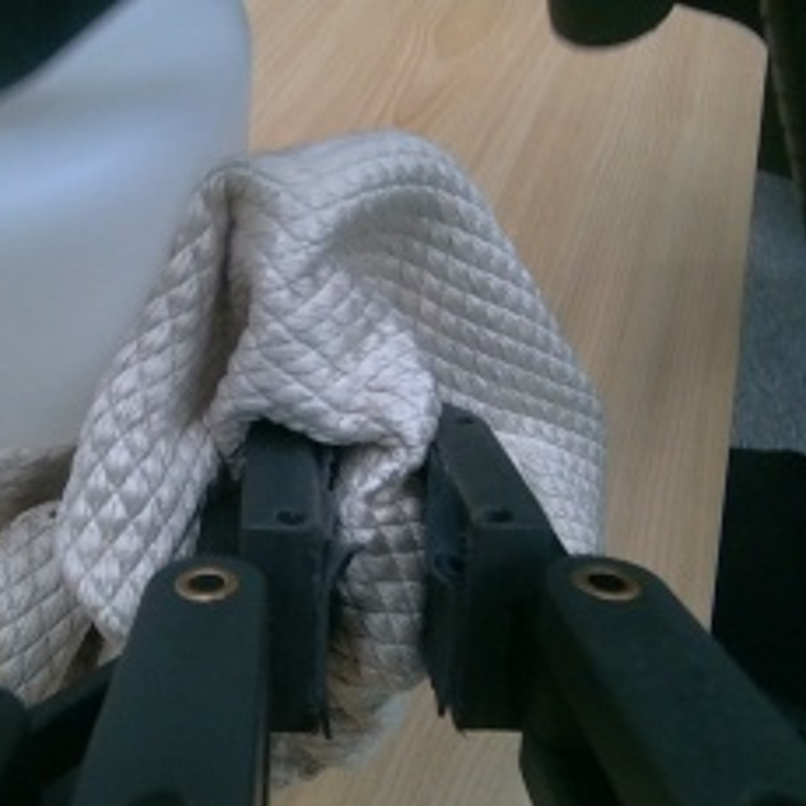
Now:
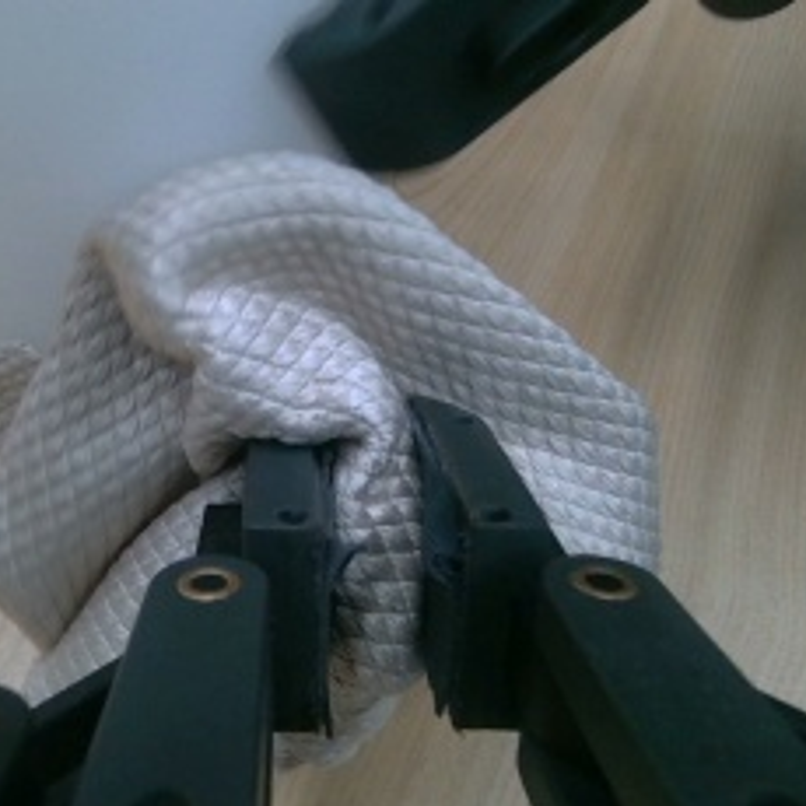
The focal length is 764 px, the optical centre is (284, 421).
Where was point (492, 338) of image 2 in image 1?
moved
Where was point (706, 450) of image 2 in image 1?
hidden
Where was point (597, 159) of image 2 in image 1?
hidden
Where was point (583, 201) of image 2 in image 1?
hidden
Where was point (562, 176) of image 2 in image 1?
hidden
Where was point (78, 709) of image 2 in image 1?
on the gripper
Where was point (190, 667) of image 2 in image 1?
on the gripper
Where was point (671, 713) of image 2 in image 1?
on the gripper
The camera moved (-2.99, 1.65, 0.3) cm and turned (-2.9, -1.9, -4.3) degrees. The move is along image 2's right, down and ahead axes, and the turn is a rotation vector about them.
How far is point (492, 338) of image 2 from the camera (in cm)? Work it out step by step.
Same point in image 1: it moved, so can't triangulate
Estimated depth ~ 9.2 cm
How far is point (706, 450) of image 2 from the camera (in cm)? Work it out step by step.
Same point in image 1: hidden, so can't triangulate
Estimated depth ~ 18.2 cm
